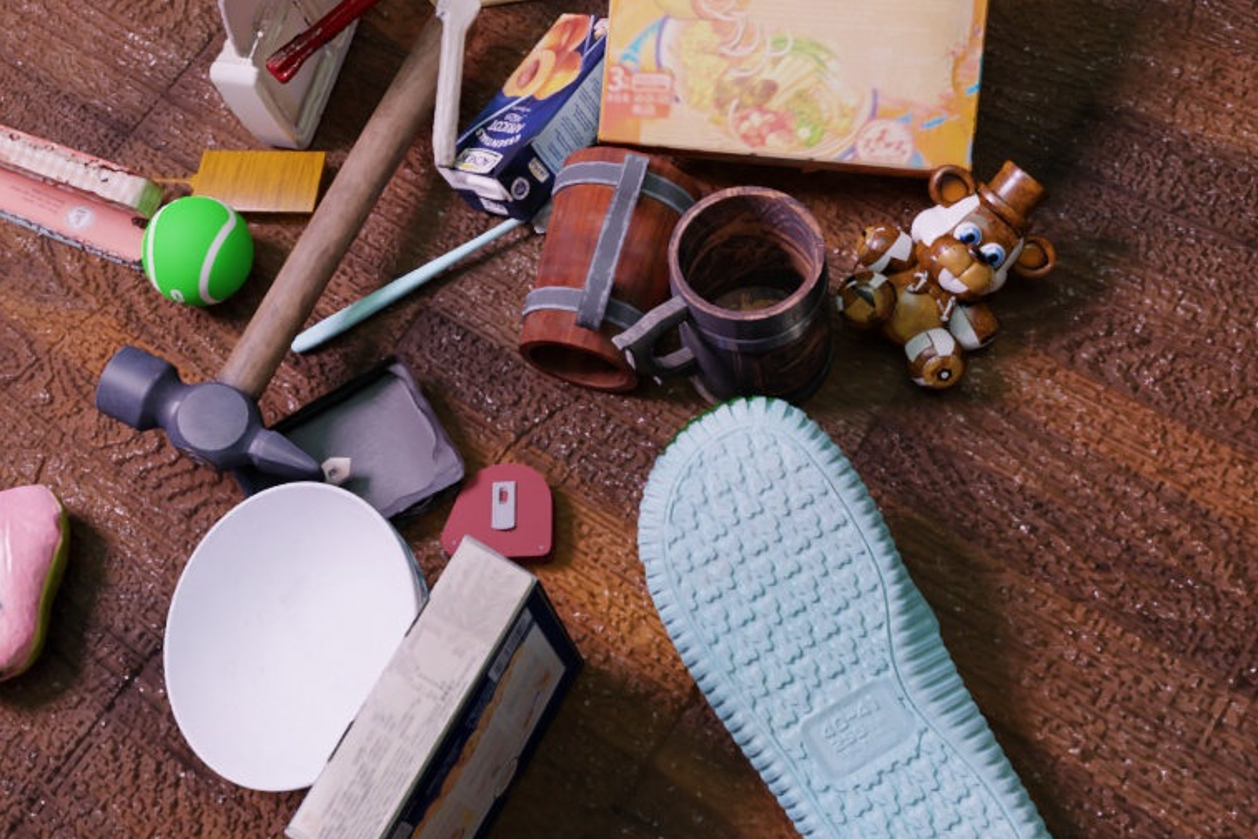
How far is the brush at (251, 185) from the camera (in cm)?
94.9
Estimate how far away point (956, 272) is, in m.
0.75
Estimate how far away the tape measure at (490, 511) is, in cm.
80.2
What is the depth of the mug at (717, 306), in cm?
77.5
